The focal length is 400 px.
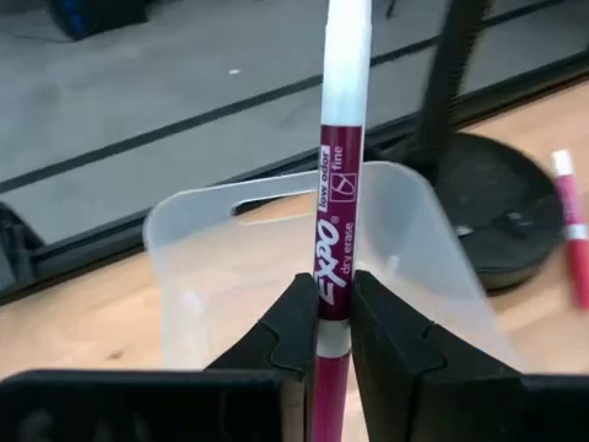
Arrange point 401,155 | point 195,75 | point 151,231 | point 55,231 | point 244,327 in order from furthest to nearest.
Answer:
point 195,75, point 55,231, point 401,155, point 244,327, point 151,231

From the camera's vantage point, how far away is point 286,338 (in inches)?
2.69

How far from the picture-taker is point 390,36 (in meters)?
2.028

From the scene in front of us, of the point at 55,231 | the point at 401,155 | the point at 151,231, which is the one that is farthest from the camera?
the point at 55,231

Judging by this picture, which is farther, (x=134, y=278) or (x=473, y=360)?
(x=134, y=278)

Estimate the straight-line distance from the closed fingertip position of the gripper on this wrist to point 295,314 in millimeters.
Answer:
32

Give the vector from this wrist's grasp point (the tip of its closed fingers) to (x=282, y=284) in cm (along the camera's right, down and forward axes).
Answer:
(-1.5, 2.1, 14.8)

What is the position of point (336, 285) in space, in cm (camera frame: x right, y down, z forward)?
(1.0, 1.6, 9.7)

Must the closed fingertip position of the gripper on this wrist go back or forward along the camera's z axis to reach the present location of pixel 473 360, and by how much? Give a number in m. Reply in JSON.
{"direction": "back", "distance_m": 0.047}

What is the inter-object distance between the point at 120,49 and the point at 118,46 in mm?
48

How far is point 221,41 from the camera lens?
205.5 centimetres

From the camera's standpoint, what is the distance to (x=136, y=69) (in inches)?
75.12

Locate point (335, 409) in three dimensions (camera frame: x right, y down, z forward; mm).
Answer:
(11, 50, 105)

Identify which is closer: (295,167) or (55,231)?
(295,167)

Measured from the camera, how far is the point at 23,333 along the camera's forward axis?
240 millimetres

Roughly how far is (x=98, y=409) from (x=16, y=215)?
0.305 metres

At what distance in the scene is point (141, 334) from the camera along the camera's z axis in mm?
238

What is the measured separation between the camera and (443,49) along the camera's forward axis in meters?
0.214

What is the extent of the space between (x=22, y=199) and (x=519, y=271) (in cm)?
162.1

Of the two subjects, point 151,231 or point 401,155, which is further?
point 401,155

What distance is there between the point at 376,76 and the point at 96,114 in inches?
49.24

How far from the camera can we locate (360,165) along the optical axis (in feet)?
0.309

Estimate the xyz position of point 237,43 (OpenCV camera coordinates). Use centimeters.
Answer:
(-29.3, -90.9, 203.4)

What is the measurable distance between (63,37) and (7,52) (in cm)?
28.5

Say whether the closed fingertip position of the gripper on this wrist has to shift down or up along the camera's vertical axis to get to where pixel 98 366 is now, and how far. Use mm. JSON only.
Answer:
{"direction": "down", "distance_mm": 65}

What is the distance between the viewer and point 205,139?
1.580 m

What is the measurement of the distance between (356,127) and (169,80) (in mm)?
1955
